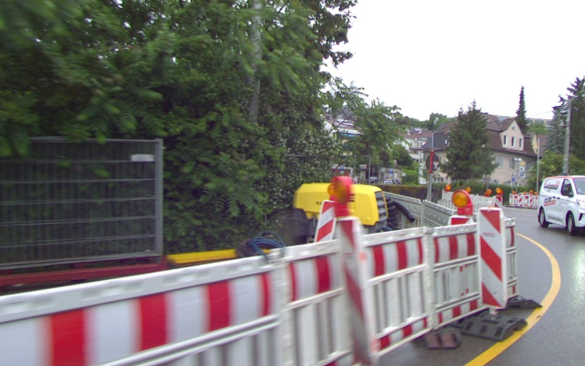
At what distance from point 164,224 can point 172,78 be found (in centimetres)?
250

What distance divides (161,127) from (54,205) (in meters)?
2.13

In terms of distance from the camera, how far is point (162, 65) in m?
7.32

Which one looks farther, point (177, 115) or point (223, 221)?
point (223, 221)

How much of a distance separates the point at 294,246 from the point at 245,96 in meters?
3.08

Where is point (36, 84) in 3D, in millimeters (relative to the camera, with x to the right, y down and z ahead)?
(-4250, -1567, 7835)

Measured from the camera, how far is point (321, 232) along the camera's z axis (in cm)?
827

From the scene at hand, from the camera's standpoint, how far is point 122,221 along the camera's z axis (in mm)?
8281

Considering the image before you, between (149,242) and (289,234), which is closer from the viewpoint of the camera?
(149,242)

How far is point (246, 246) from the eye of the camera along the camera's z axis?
804 centimetres

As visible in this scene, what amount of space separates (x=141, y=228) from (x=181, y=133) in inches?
70.8

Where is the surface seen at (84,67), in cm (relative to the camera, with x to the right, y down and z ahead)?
(-309, -165, 700)

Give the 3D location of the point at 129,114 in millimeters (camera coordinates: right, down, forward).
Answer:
(-2515, -1015, 7289)

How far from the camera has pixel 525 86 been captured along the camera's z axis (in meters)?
76.2

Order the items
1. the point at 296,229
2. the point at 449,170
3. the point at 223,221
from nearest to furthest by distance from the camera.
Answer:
the point at 223,221 → the point at 296,229 → the point at 449,170

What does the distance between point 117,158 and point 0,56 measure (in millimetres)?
2059

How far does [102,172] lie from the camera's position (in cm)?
721

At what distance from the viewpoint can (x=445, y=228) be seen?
4950mm

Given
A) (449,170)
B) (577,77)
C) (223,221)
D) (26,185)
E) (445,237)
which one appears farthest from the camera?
(577,77)

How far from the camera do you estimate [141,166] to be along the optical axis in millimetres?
8144

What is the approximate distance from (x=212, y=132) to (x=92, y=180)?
2.17 m

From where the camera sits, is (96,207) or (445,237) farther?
(96,207)

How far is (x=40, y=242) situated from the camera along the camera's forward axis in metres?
7.34
